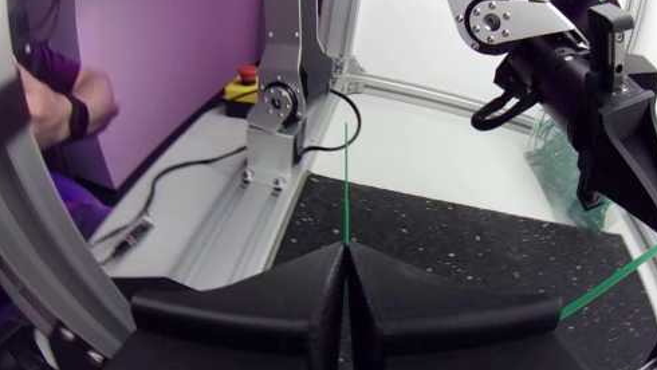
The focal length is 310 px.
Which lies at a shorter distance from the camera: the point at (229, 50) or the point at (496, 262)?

The point at (496, 262).

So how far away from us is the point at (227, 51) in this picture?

2.064 m.

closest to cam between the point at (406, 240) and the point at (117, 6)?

The point at (406, 240).

